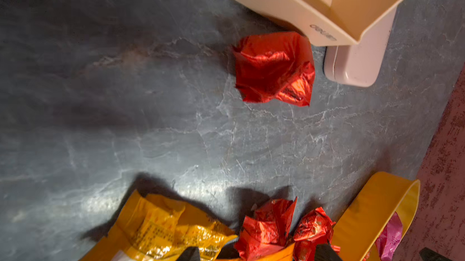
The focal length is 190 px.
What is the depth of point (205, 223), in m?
0.158
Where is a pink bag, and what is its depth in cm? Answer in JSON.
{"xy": [388, 241], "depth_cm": 36.9}
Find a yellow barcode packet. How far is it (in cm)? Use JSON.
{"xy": [159, 225], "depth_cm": 12.9}
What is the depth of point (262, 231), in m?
0.182
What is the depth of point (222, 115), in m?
0.159
